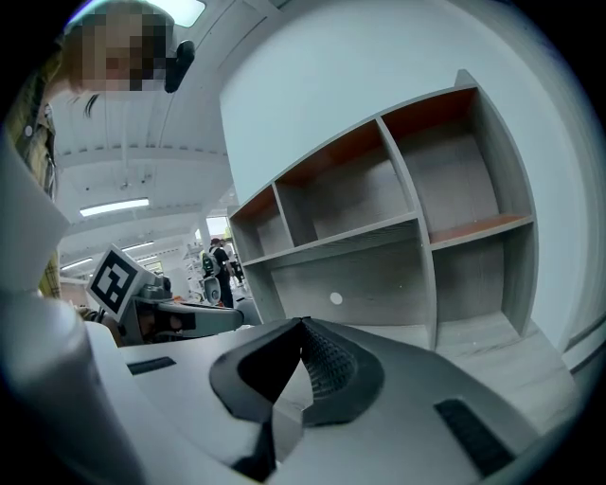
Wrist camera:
Measured from the camera, point [282, 134] is 49.0 cm away.
The distance from the camera to point [392, 193] comes out to 34.1 cm.
The distance separating point [346, 228] and point [354, 314] is roughly 31.5 cm.
The distance between the lens and point [346, 228] is 44.0 cm.
Measured from the camera, the farther of point [195, 326] and point [349, 214] is point [349, 214].
